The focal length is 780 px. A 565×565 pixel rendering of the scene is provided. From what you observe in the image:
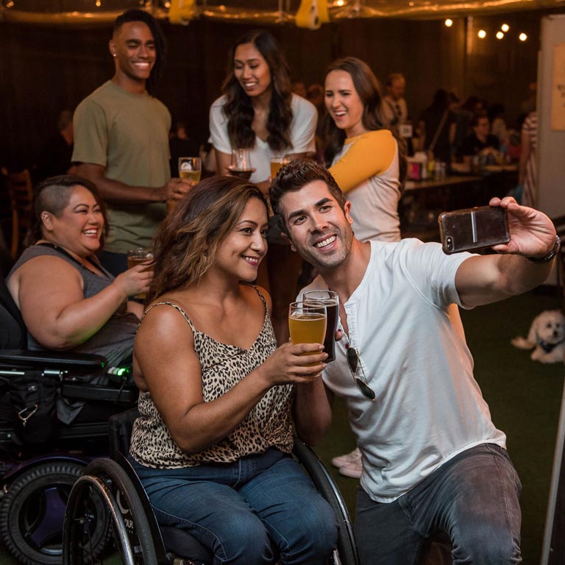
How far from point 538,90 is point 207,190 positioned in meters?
4.86

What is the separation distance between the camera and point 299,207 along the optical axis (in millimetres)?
2039

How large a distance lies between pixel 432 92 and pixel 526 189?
637 centimetres

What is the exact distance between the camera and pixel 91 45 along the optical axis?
7668 millimetres

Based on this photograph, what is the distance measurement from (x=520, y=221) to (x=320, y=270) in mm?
648

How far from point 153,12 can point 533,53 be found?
717 centimetres

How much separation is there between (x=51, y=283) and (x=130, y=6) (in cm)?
587

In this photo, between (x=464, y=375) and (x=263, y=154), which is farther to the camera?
(x=263, y=154)

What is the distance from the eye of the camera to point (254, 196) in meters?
2.04

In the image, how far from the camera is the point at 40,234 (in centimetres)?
272

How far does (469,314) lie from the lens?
19.0 feet

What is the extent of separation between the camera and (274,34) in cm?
984

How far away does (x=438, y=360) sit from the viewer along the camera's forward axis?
1946 mm

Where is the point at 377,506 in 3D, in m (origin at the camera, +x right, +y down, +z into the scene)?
(0.25, 0.60, 2.09)

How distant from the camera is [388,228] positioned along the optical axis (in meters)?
3.29

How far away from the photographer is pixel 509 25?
12.4 metres

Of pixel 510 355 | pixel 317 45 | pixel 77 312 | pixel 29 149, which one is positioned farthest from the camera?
pixel 317 45

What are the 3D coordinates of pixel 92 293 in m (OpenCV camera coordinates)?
(-0.63, 0.04, 2.56)

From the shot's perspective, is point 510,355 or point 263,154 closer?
point 263,154

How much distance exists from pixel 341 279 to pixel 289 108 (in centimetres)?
154

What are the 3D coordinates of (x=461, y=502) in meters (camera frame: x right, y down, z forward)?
(0.42, 0.51, 1.81)

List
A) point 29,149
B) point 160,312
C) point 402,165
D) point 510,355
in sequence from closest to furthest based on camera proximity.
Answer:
point 160,312 → point 402,165 → point 510,355 → point 29,149

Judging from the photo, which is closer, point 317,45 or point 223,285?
point 223,285
